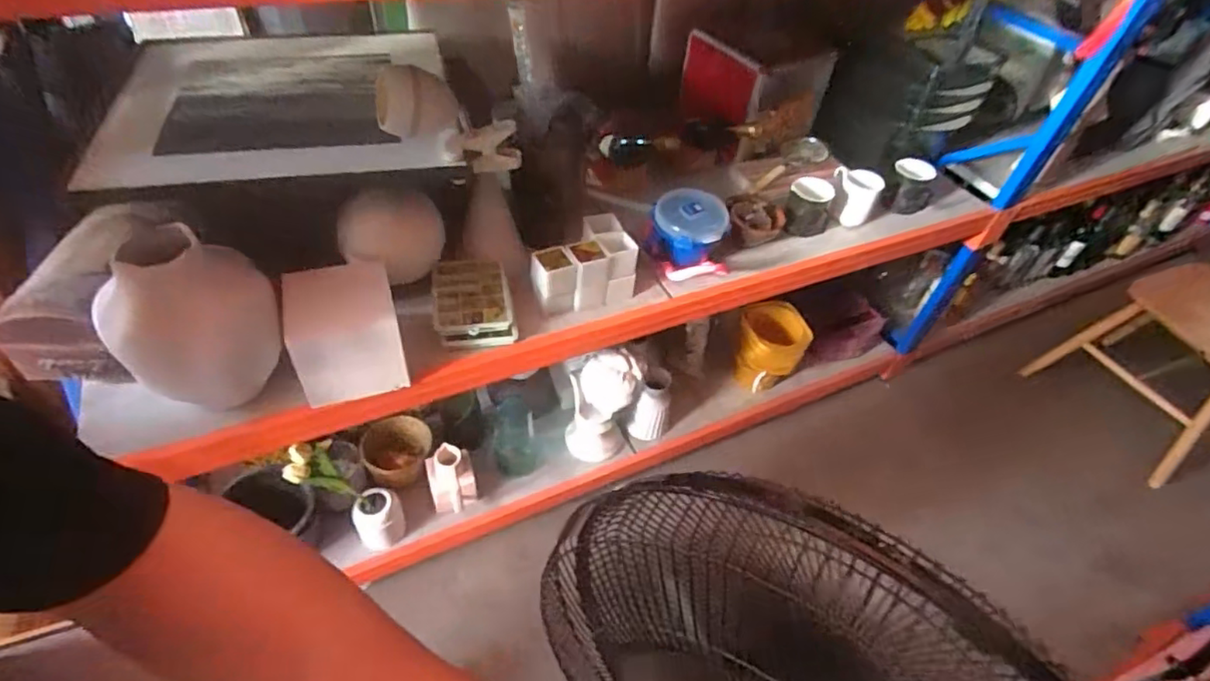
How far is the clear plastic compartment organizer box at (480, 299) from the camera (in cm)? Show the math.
Opposite edges: (473, 259), (473, 349)
Physical size ≈ 15.4 cm
Size in pixels = 349 − 259 = 90 px
Focal length ≈ 610 px
Depth = focal length × physical size ÷ size in pixels = 610 × 15.4 ÷ 90 = 104.4 cm
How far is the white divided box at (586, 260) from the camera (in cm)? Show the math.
Opposite edges: (530, 264), (637, 264)
Physical size ≈ 19.3 cm
Size in pixels = 637 − 530 = 107 px
Depth = focal length × physical size ÷ size in pixels = 610 × 19.3 ÷ 107 = 110.0 cm
